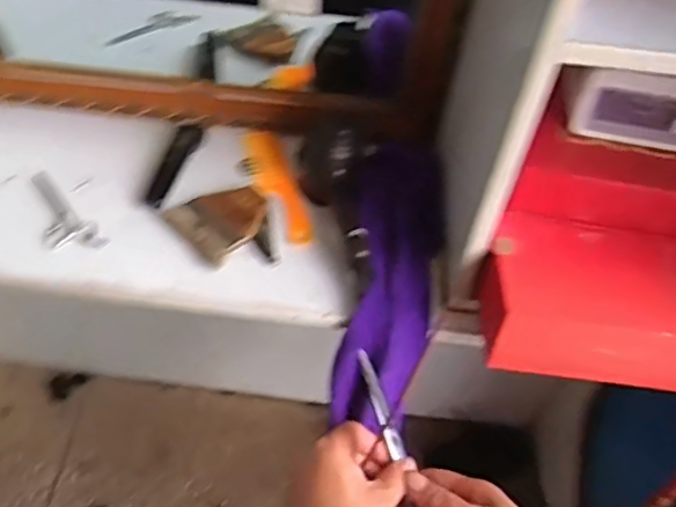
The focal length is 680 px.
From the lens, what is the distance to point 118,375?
1.499 metres

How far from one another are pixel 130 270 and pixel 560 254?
513 mm

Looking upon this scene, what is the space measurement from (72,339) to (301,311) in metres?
0.833

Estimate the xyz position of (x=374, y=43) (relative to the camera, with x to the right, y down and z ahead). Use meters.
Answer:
(0.061, -0.349, 1.115)

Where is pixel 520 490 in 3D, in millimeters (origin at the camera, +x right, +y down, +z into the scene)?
(360, 469, 1455)

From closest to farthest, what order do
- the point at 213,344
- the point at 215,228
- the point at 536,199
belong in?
the point at 536,199, the point at 215,228, the point at 213,344

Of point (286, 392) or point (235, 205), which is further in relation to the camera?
point (286, 392)

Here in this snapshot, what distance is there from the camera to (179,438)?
146.9cm

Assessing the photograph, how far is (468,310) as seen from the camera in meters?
0.838

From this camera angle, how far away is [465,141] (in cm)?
92.5

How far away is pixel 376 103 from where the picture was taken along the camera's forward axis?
1044 millimetres

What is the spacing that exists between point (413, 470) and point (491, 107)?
1.769 ft

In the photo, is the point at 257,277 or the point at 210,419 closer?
the point at 257,277

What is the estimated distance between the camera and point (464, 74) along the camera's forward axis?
907 millimetres

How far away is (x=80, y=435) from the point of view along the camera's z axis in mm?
1424

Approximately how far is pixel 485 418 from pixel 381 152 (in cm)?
86.0

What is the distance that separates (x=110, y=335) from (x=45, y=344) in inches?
6.29

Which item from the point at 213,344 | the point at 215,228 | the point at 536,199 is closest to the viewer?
the point at 536,199

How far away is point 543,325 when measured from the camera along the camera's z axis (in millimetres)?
723

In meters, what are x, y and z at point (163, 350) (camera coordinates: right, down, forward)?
(-0.380, 0.209, 1.487)

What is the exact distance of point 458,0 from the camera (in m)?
0.872

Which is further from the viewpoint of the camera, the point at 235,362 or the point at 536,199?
the point at 235,362

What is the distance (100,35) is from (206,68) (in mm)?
264
